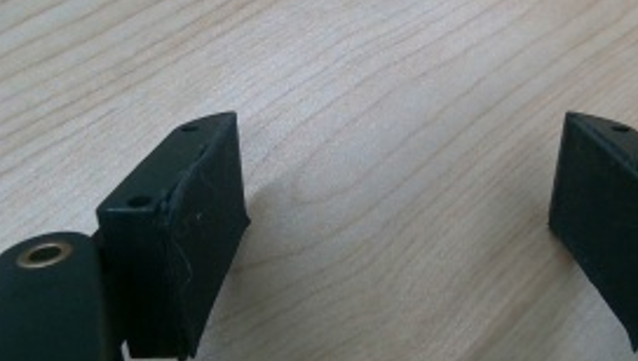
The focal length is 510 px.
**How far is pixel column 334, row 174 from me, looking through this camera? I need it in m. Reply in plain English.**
About 0.110 meters from the camera.

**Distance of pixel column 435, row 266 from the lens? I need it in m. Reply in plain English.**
The camera is 0.100 meters from pixel column 435, row 266.

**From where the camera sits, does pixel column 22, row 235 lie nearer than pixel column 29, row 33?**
yes

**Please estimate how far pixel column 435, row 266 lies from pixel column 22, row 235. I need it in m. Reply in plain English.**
Roughly 0.083 meters in a straight line.

